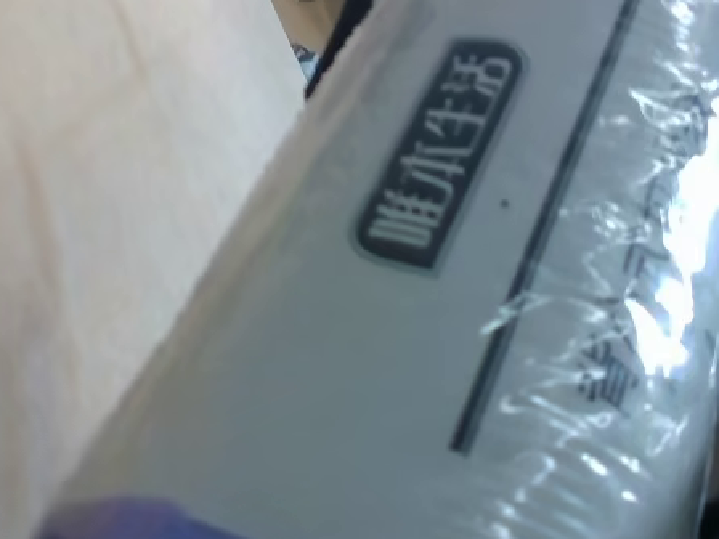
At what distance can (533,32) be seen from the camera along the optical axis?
0.115 metres

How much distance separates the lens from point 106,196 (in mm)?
441

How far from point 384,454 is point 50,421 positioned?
0.998 ft

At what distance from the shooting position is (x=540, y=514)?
0.088 m

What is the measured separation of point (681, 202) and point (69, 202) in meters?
0.341

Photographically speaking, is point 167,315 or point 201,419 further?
point 167,315

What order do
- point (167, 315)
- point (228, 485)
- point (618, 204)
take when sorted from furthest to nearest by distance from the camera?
point (167, 315) → point (618, 204) → point (228, 485)

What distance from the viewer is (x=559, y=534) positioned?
0.289ft

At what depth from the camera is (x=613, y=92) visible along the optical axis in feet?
0.369

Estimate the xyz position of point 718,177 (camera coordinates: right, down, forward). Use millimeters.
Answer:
(42, -11, 118)

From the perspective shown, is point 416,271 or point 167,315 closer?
point 416,271

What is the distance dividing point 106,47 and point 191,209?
9.3 centimetres

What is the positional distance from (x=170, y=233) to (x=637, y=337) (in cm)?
40.5

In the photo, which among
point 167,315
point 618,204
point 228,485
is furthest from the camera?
point 167,315

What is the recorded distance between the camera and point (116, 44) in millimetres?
491

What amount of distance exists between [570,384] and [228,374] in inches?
1.29

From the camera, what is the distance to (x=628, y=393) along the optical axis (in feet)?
0.324

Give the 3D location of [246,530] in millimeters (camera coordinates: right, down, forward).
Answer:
(-10, 22, 83)

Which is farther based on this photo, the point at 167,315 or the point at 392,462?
the point at 167,315

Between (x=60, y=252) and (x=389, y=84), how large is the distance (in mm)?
309

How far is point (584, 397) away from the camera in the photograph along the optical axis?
0.096m

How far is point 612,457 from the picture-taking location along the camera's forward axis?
9.5 centimetres

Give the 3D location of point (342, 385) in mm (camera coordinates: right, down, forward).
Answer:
(-2, 11, 91)
